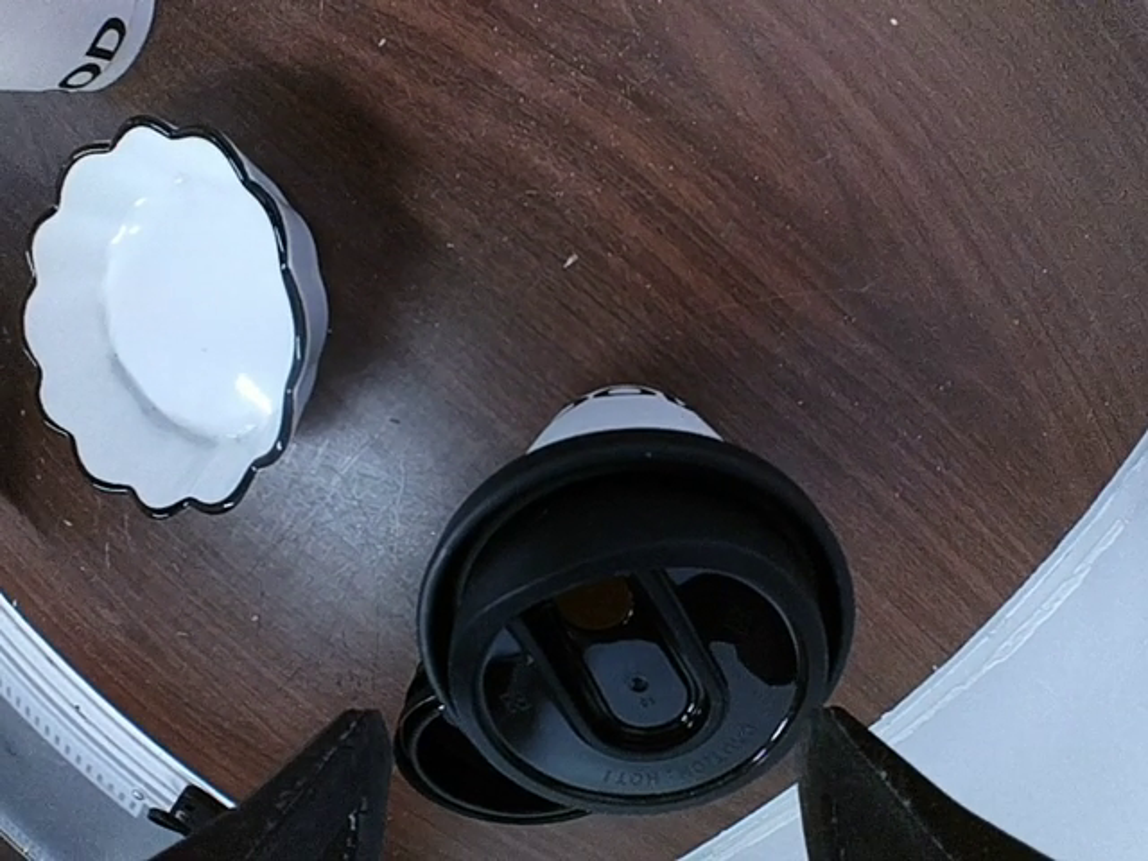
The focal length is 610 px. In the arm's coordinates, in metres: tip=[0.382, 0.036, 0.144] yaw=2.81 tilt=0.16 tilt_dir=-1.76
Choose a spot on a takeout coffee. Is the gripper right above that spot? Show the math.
Takeout coffee: pixel (637, 619)
Spot straight below the gripper: (593, 707)
Offset right in the image: about 0.007 m
Offset up in the image: about 0.018 m
Image right, in the arm's axes = (cos(yaw), sin(yaw)) = (cos(2.81), sin(2.81)) = (-0.946, 0.326)
Image up, in the arm's axes = (-sin(yaw), cos(yaw)) = (-0.326, -0.946)
Move = offset right * image right + offset up * image up = 0.007 * (-0.946, 0.326) + 0.018 * (-0.326, -0.946) = (-0.012, -0.015) m
Target = tip + move = (0.382, 0.036) + (-0.012, -0.015) = (0.370, 0.021) m
Distance to move = sqrt((-0.012)^2 + (-0.015)^2) = 0.019 m
Lined up (within 0.02 m)? 0.019 < 0.02, so yes
